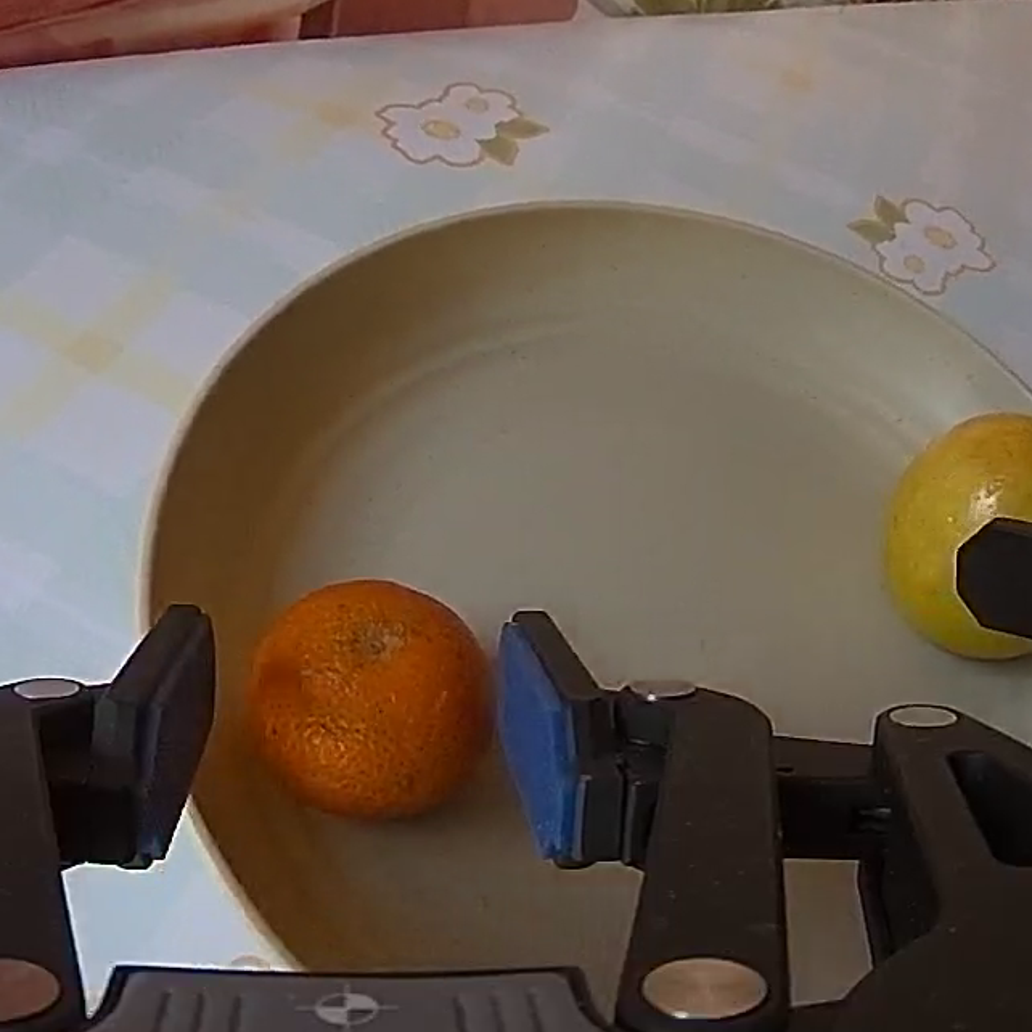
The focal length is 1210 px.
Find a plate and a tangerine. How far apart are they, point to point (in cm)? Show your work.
Plate: at (655, 428), depth ≈ 24.3 cm
Tangerine: at (368, 682), depth ≈ 17.0 cm
Gap across the image ≈ 6.8 cm
Depth gap = 24.3 - 17.0 = 7.3 cm
Straight-line distance = sqrt(gap across the image^2 + depth gap^2) = sqrt(6.8^2 + 7.3^2) = 10.0 cm
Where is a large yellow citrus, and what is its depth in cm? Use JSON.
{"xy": [1002, 465], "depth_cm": 19.6}
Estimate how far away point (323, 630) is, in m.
0.175
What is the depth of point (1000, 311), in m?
0.293
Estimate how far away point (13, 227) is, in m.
0.277
